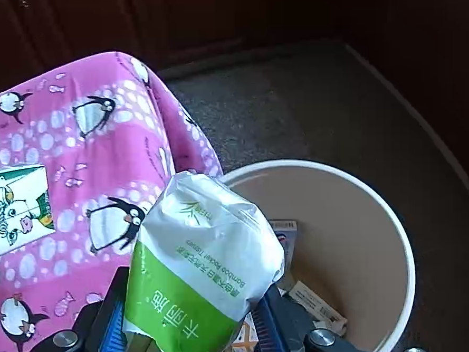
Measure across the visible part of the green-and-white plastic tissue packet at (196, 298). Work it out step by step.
Physical size ≈ 4.1 cm
Opposite edges: (133, 251), (238, 330)
Apparent size = √((238 − 133)² + (330 − 251)²) = 131 px
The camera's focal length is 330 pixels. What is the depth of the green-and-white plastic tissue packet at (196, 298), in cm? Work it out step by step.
Distance = focal length × physical size / apparent size = 330 × 4.1 / 131 = 10.3 cm
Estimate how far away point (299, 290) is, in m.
0.451
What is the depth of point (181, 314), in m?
0.093
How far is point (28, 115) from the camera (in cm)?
36.3
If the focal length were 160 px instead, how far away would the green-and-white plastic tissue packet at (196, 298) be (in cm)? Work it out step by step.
Distance = focal length × physical size / apparent size = 160 × 4.1 / 131 = 5.0 cm
